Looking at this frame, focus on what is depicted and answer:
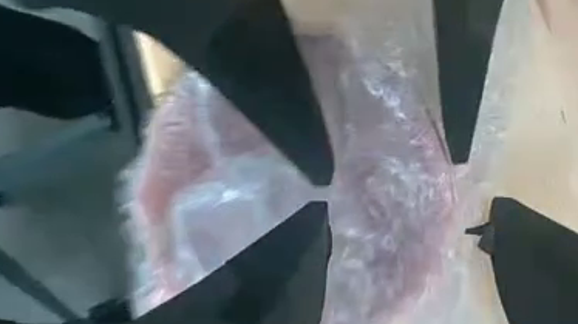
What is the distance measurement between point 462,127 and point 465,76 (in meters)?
0.016

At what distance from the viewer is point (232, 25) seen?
11.0cm

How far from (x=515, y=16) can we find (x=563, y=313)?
0.557 ft

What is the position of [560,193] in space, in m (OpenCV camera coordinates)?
(0.118, 0.014, 0.204)

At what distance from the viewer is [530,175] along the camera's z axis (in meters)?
0.207

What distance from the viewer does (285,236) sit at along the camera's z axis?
86 millimetres

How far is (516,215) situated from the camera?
0.299ft

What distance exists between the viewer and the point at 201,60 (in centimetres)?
11.2

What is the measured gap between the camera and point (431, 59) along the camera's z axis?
0.214 m

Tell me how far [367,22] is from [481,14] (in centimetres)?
12.6

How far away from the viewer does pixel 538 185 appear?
0.207 m

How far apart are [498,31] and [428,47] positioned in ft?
0.103

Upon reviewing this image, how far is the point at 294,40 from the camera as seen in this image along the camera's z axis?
12.0cm

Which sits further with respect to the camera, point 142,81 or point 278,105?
point 142,81

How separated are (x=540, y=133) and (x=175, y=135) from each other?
15.0 centimetres

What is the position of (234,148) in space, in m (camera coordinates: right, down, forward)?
(-0.017, -0.005, 0.168)

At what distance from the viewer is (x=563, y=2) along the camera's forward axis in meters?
0.199

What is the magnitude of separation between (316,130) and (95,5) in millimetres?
59

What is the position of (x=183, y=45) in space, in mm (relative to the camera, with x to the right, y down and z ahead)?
(-22, -25, 109)
